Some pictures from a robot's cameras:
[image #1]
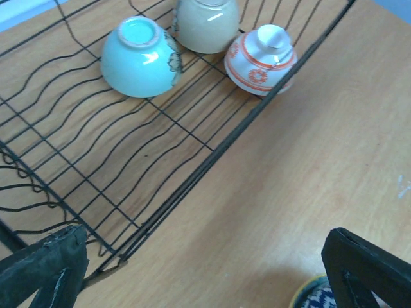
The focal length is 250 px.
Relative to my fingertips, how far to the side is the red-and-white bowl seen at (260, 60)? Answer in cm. About 7.3 centimetres to the right.
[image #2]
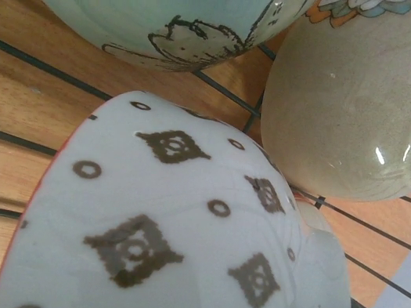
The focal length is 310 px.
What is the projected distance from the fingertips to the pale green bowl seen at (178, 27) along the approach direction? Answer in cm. Estimated 2.3 centimetres.
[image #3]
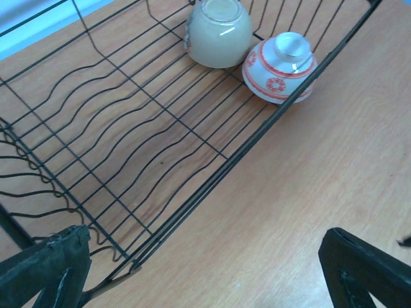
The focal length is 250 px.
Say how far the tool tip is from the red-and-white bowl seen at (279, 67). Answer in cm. Roughly 30.5 centimetres.
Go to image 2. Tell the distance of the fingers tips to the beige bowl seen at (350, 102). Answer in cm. The beige bowl seen at (350, 102) is 9.4 centimetres away.
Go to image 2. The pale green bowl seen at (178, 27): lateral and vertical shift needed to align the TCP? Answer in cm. Jog 0.7 centimetres to the left and 7.4 centimetres up.
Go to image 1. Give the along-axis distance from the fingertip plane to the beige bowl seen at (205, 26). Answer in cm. Around 33.6 centimetres to go.
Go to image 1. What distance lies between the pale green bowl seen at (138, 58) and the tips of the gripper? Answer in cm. 28.4 centimetres in a straight line.
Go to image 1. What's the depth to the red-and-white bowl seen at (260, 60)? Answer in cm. I'd say 34.8 centimetres.
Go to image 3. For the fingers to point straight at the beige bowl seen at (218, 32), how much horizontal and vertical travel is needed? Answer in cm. Needs 1.6 centimetres to the right and 6.9 centimetres up to point at the beige bowl seen at (218, 32).
